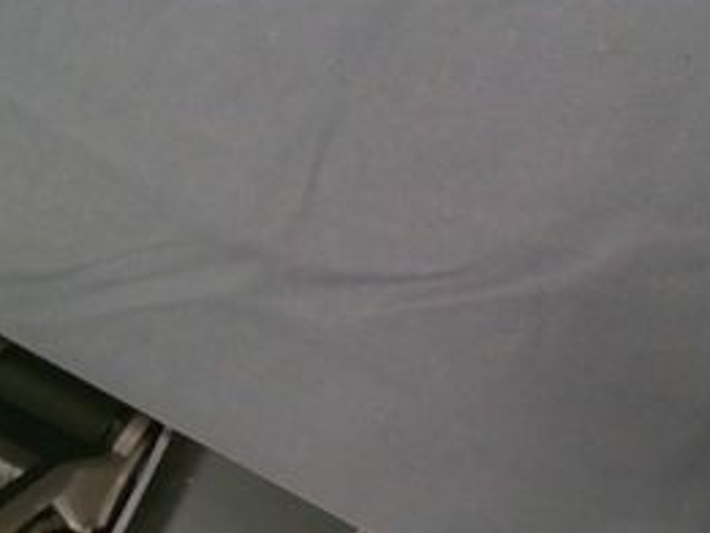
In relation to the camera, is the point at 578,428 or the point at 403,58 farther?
the point at 578,428

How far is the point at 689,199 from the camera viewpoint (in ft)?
0.958

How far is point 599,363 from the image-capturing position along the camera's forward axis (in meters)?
0.313

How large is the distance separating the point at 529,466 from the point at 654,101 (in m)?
0.121

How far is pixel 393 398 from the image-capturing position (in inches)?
12.99

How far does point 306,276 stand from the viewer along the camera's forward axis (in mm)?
323

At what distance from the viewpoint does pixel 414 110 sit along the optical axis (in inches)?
11.81

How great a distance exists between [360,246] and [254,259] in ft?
0.109

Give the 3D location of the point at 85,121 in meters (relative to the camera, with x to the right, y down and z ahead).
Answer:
(-0.077, -0.042, 0.319)

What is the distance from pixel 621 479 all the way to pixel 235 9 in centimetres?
18.3

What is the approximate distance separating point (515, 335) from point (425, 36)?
9.3 cm

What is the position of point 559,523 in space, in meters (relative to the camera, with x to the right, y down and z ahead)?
(0.066, 0.084, 0.332)

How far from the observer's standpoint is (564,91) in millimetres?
290

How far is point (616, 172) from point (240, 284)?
11.8 centimetres

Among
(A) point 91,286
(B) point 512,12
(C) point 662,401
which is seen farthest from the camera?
(A) point 91,286

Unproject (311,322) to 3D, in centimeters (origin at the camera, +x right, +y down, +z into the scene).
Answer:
(-1.3, 1.7, 32.7)

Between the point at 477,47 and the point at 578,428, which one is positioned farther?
the point at 578,428

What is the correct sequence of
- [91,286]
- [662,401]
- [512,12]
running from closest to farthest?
[512,12] < [662,401] < [91,286]

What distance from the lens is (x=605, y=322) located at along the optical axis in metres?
0.308

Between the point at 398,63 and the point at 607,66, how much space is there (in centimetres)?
5.9

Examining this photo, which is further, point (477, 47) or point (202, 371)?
point (202, 371)

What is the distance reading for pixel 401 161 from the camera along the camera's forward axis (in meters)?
0.306

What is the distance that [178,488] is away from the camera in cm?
102.7
